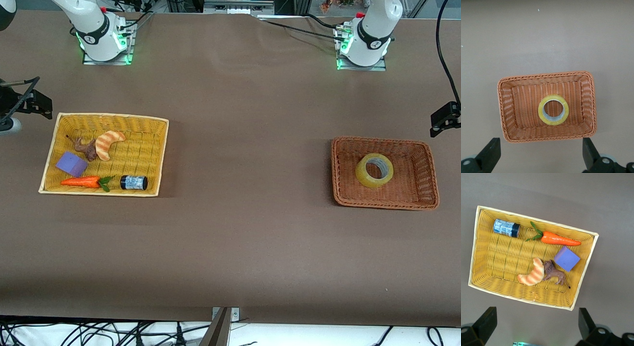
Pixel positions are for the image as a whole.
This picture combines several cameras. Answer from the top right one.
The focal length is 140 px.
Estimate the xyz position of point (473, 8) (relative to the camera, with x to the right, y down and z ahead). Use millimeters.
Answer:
(-288, -305, 549)

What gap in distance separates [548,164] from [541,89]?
1.036 feet

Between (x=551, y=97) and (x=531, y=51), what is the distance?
0.645 feet

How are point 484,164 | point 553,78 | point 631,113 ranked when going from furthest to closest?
1. point 631,113
2. point 553,78
3. point 484,164

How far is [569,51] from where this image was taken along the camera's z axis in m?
0.547

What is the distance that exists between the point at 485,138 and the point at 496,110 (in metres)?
0.132

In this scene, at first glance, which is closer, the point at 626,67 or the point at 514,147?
the point at 626,67

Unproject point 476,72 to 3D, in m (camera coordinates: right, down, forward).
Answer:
(-0.284, -0.057, 0.564)

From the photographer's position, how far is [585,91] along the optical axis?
1.735 ft

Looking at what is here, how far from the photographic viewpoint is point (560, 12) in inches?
21.22

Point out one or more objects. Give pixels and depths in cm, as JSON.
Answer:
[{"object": "tape", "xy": [553, 109], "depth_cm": 56.0}, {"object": "brown basket", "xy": [546, 74], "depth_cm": 49.6}]

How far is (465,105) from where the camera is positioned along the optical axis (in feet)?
1.885

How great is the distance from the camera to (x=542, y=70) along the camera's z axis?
0.556 m

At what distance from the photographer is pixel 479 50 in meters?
0.558

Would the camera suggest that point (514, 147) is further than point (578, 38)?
Yes

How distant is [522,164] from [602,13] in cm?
68.7

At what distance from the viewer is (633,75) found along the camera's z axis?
545 millimetres

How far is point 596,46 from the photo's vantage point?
54.3 cm
